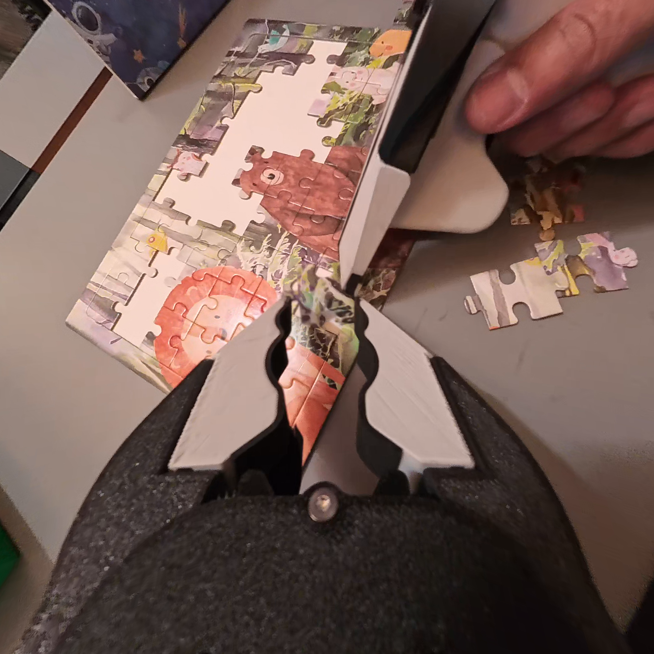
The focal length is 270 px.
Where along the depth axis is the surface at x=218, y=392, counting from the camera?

80 millimetres

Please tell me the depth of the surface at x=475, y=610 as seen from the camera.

40 millimetres

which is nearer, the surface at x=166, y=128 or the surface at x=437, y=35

the surface at x=437, y=35

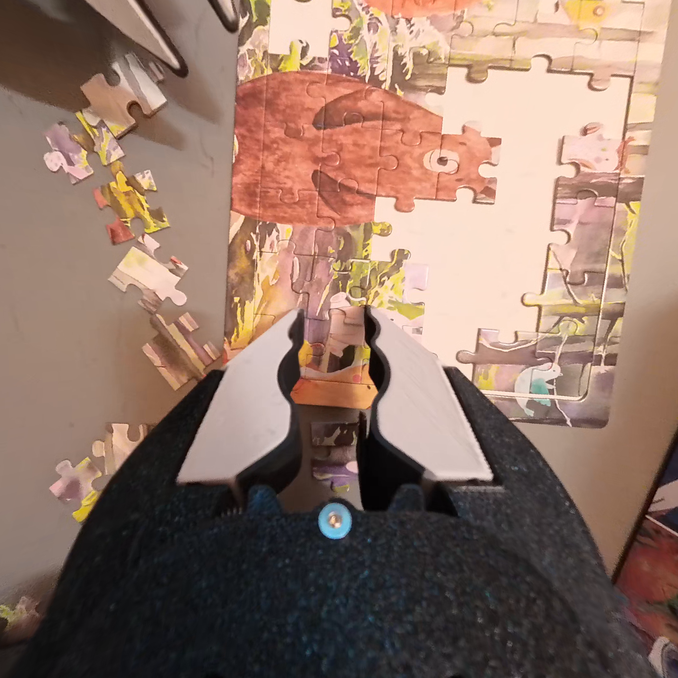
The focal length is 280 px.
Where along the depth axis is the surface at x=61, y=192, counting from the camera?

156 millimetres

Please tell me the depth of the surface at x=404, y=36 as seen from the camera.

147 millimetres

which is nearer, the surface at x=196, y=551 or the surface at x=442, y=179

the surface at x=196, y=551

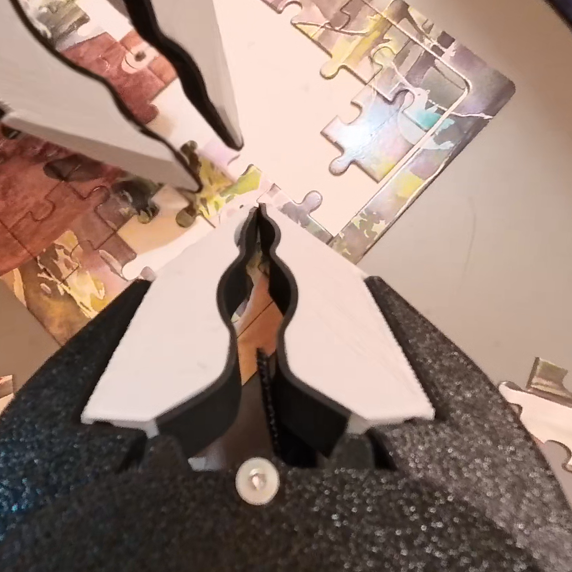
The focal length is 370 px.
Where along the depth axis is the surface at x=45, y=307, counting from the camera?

148 millimetres

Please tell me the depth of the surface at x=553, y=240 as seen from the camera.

158 millimetres

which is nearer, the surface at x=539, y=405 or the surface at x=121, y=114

the surface at x=121, y=114

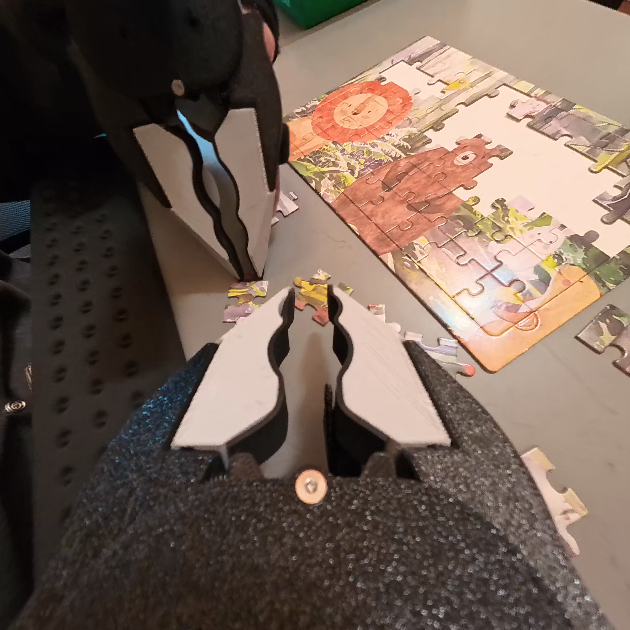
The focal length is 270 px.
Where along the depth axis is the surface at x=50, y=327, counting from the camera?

195 millimetres

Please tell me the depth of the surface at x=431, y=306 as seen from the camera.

176 millimetres

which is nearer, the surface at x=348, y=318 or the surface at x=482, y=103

the surface at x=348, y=318

